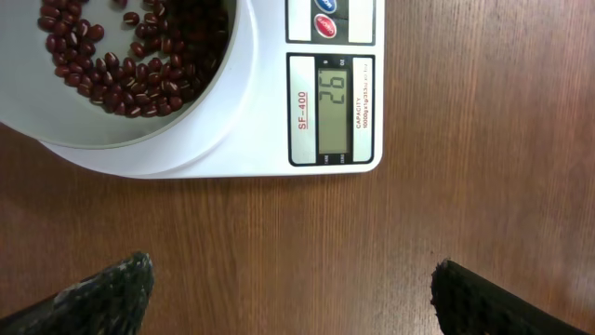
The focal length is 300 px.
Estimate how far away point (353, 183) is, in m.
0.216
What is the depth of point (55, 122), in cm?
13.4
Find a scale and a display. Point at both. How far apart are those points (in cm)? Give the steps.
Scale: pixel (284, 120), depth ≈ 18.5 cm
Display: pixel (333, 99), depth ≈ 18.9 cm
Offset in the image plane ≈ 3.4 cm
Depth offset = 18.9 - 18.5 = 0.4 cm
Total distance = sqrt(offset in the image plane^2 + depth offset^2) = sqrt(3.4^2 + 0.4^2) = 3.4 cm
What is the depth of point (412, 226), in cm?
22.2
